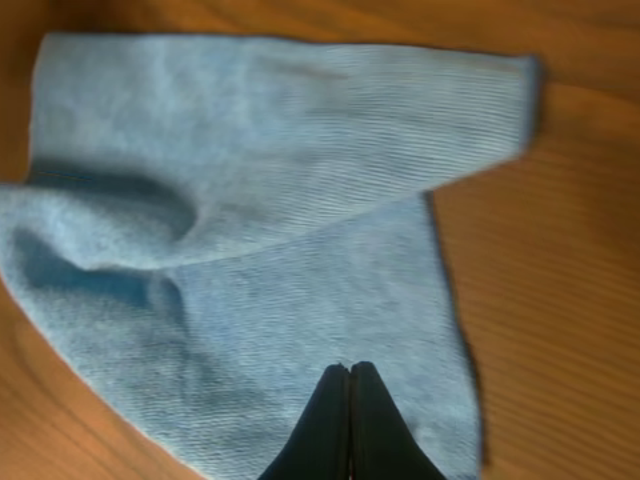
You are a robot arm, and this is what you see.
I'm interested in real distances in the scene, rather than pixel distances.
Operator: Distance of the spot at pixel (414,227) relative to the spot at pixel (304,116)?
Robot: 7.7 cm
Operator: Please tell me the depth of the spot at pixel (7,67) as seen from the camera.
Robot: 29.7 cm
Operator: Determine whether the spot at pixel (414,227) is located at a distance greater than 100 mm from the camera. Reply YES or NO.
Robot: YES
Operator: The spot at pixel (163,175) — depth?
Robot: 25.3 cm
